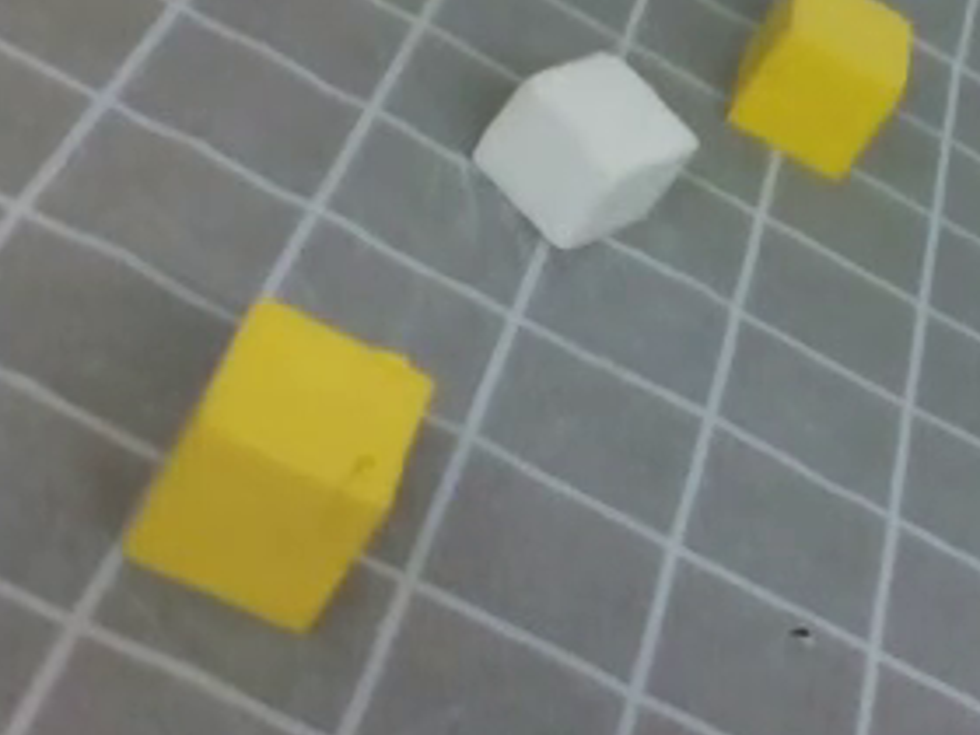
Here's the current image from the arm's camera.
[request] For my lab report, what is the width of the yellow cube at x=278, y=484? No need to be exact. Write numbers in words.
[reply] Three centimetres
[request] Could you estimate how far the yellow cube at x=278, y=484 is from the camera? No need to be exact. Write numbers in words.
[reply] Thirty-four centimetres
